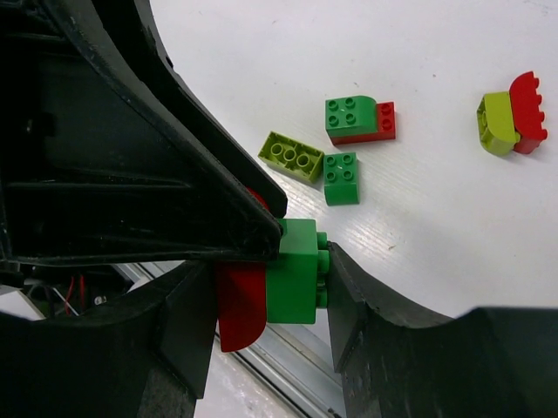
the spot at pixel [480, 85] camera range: 32.6 cm
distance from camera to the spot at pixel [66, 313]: 40.4 cm
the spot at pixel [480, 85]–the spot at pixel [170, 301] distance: 35.3 cm
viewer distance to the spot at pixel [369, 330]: 6.8 cm
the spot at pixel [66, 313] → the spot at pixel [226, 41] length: 38.9 cm
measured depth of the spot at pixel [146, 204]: 10.6 cm
